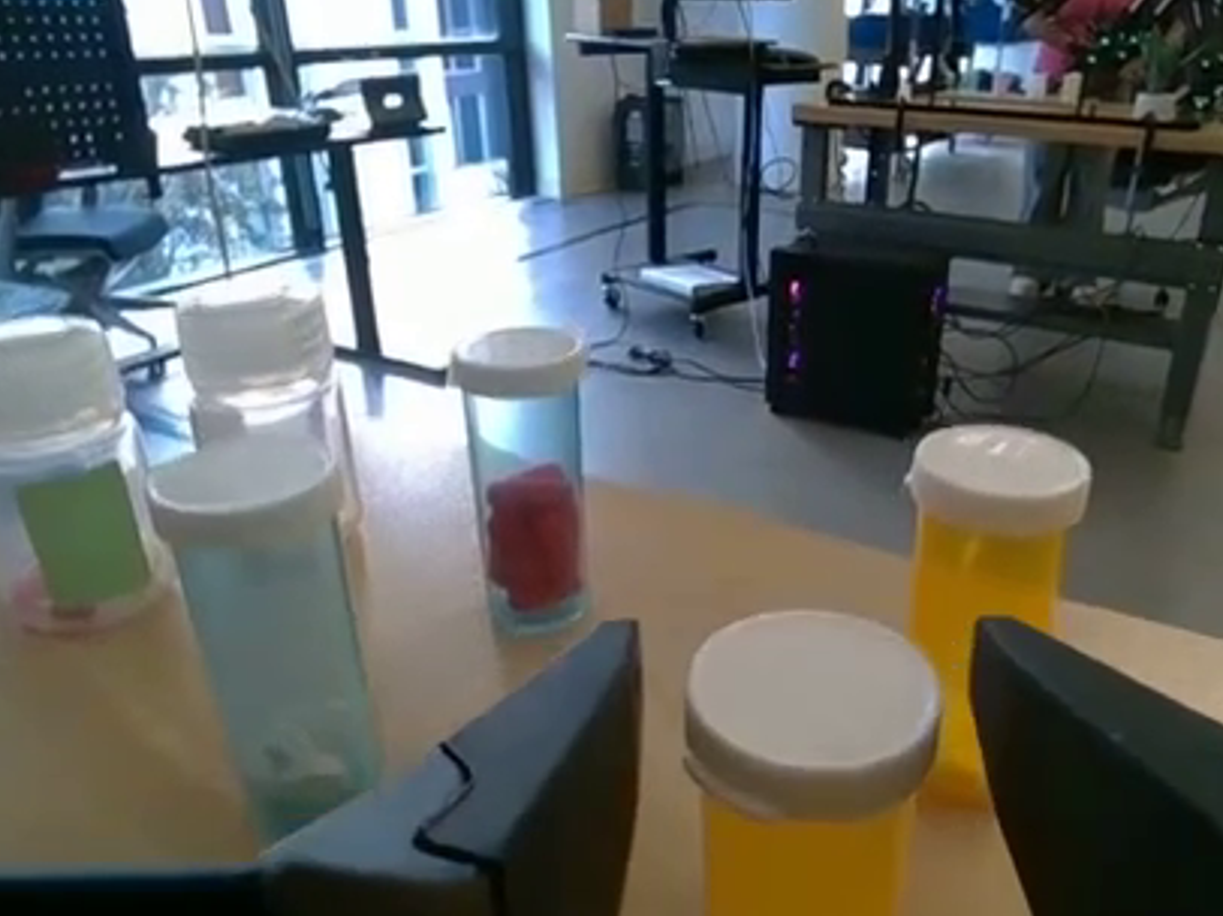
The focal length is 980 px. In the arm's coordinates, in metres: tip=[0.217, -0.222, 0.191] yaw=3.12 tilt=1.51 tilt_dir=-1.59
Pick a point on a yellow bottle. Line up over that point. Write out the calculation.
Yellow bottle: at (808, 688)
Where the gripper would land: (825, 652)
Gap right in the image ≈ -0.003 m
Gap up in the image ≈ -0.010 m
Image right, in the arm's axes = (cos(yaw), sin(yaw)) = (cos(3.12), sin(3.12)) = (-1.000, 0.022)
Image up, in the arm's axes = (-sin(yaw), cos(yaw)) = (-0.022, -1.000)
Move = gap right * image right + gap up * image up = -0.003 * (-1.000, 0.022) + (-0.010) * (-0.022, -1.000) = (0.003, 0.010) m
New position = tip + move = (0.217, -0.222) + (0.003, 0.010) = (0.220, -0.212) m
Length of the move = sqrt(0.003^2 + 0.010^2) = 0.010 m
Lined up before moving (within 0.02 m)? 0.010 < 0.02, so yes
